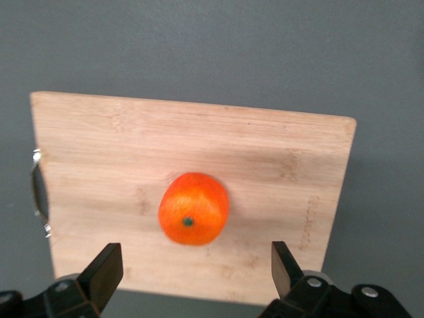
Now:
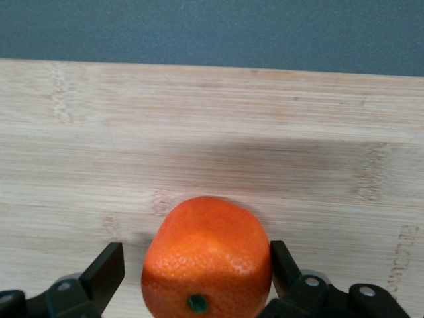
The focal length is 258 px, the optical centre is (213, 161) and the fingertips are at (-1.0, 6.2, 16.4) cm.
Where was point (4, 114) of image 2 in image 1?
[83, 126]
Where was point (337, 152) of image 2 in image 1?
[272, 153]
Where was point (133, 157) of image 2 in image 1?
[157, 152]
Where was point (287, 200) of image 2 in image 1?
[245, 179]
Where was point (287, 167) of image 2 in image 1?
[244, 160]
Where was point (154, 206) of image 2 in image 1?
[168, 182]
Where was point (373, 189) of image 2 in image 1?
[292, 174]
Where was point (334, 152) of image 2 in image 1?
[270, 153]
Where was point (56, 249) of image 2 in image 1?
[106, 207]
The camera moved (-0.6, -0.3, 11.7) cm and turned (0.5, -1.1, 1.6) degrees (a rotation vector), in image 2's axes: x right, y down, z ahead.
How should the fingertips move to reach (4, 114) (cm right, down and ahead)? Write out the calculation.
Same point in image 1: (83, 126)
Lens distortion: small
Without the rotation = (83, 126) rotated by (-0.5, 1.1, -1.6) degrees = (88, 132)
Shift in x = 88 - 4 = 84 px
Pixels from centre = 88 - 213 = -125 px
Depth = (focal length · move right - pixels from centre · move ahead) / shift = (258 · (-0.6) - (-125) · 11.7) / 84 = (-154.8 - (-1462.5)) / 84 = 1307.7 / 84 = 15.6 cm
Right of the camera ≈ -12.9 cm
Down from the camera ≈ -2.9 cm
Offset = (right, down, depth) - fingertips = (-12.9, -2.9, 15.6) - (-1.0, 6.2, 16.4) = (-11.9, -9.1, -0.8) cm
Between the fingers? no
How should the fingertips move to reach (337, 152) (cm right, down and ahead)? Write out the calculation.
Same point in image 1: (272, 153)
Lens distortion: small
Without the rotation = (272, 153) rotated by (-0.5, 1.1, -1.6) degrees = (277, 154)
Shift in x = 277 - 337 = -60 px
Pixels from centre = 277 - 213 = 64 px
Depth = (focal length · move right - pixels from centre · move ahead) / shift = (258 · (-0.6) - 64 · 11.7) / (-60) = (-154.8 - 748.8) / (-60) = -903.6 / (-60) = 15.1 cm
Right of the camera = (x - centre x) · depth / focal length = (337 - 213) · 15.1 / 258 = 7.3 cm
Down from the camera = (y - centre y) · depth / focal length = (152 - 161) · 15.1 / 258 = -0.5 cm
Offset = (right, down, depth) - fingertips = (7.3, -0.5, 15.1) - (-1.0, 6.2, 16.4) = (8.3, -6.7, -1.3) cm
Between the fingers? no
